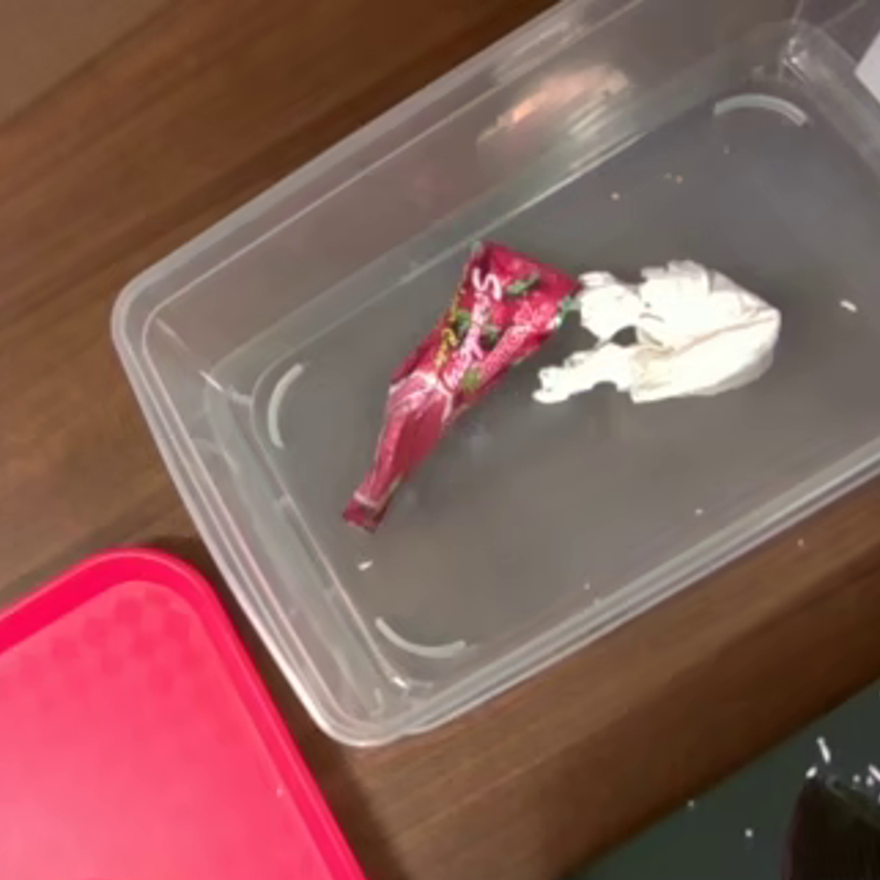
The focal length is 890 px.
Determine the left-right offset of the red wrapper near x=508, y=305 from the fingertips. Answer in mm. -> 61 millimeters to the right.
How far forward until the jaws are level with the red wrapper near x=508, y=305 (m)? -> 0.300 meters.
